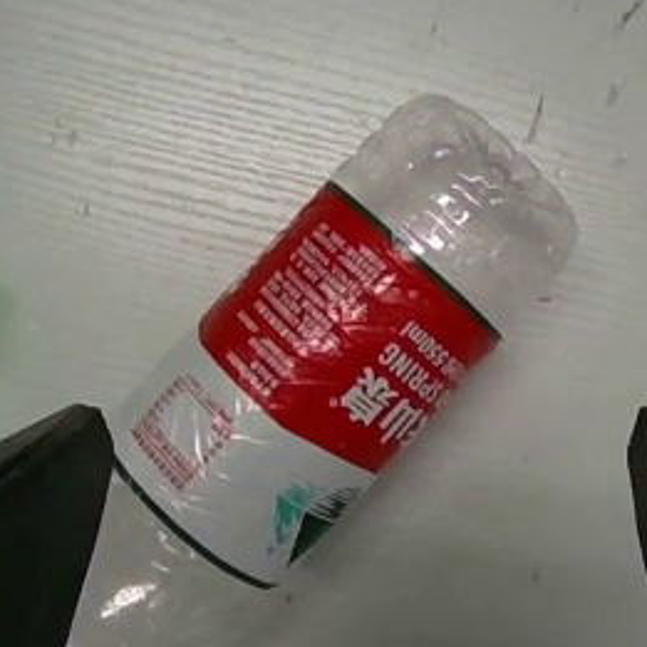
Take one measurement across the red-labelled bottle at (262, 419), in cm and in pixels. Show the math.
Actual span ≈ 6.1 cm
Endpoints: (180, 345), (354, 504)
Apparent span = √((354 - 180)² + (504 - 345)²) = 236 px
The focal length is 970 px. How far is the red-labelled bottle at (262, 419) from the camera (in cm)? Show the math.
Distance = focal length · actual span / apparent span = 970 · 6.1 / 236 = 25.1 cm
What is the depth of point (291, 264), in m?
0.244
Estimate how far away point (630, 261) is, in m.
0.297
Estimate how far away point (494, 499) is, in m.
0.296
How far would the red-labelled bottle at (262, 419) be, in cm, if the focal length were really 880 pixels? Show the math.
Distance = focal length · actual span / apparent span = 880 · 6.1 / 236 = 22.7 cm
